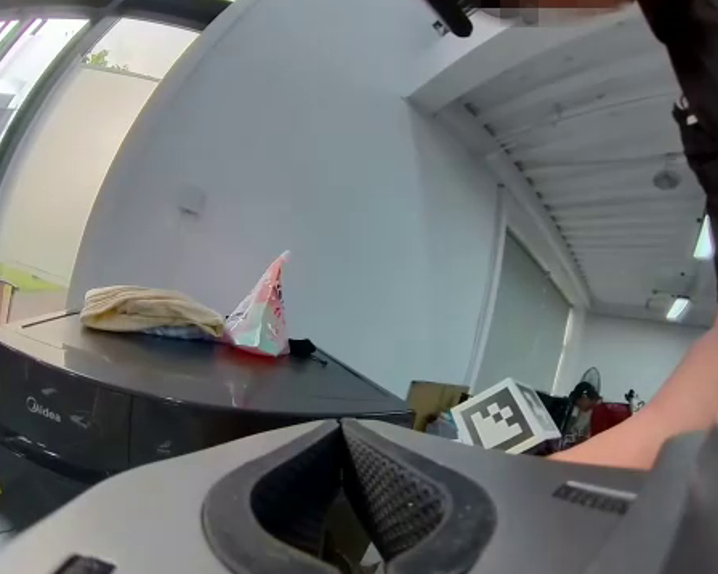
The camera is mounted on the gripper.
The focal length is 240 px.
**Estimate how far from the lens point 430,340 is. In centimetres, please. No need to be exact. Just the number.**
147

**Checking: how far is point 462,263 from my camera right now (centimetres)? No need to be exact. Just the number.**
162

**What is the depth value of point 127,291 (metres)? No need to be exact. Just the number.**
0.31

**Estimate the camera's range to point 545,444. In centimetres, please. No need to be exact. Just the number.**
16

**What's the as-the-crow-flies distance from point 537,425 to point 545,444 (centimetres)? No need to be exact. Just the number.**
2

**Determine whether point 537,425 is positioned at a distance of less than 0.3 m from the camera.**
yes

